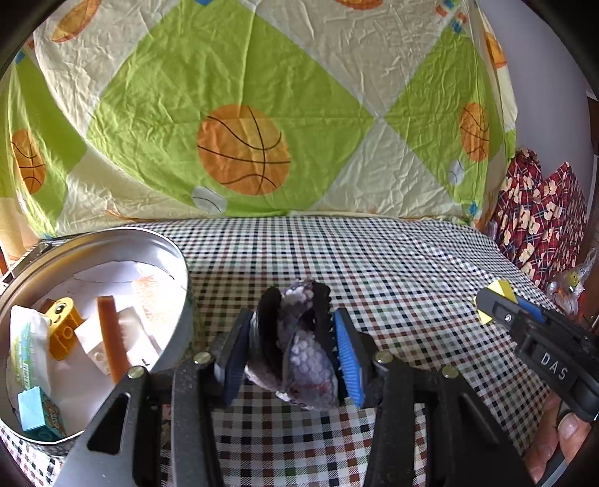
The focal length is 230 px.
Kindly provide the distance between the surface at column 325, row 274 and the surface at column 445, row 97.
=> 48 centimetres
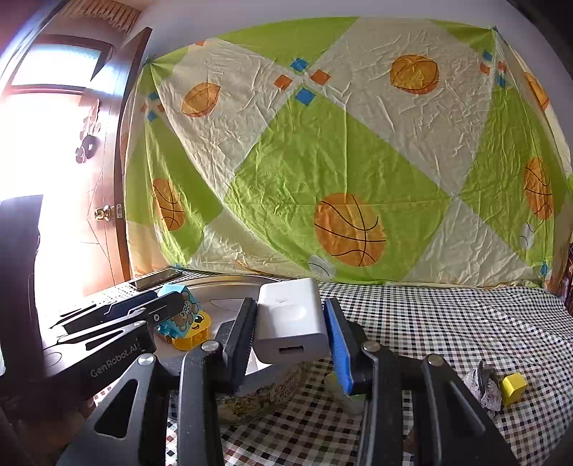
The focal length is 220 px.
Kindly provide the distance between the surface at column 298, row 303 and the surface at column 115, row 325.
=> 11 centimetres
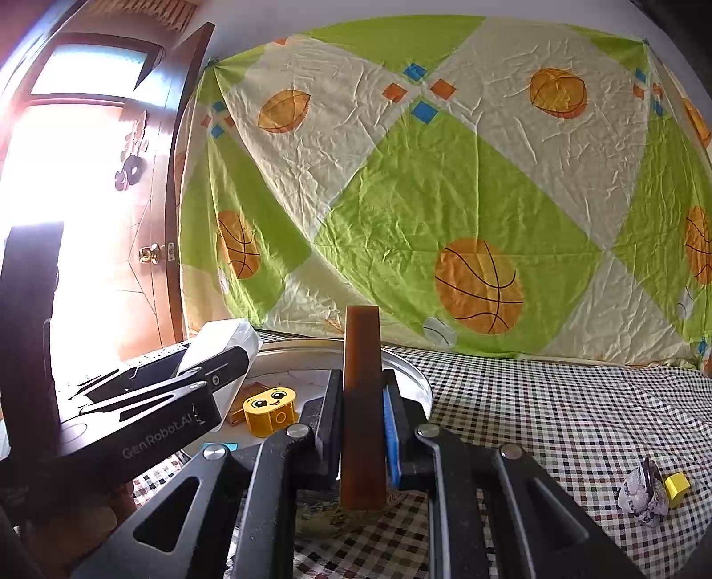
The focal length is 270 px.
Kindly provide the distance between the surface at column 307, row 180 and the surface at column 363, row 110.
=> 18 centimetres
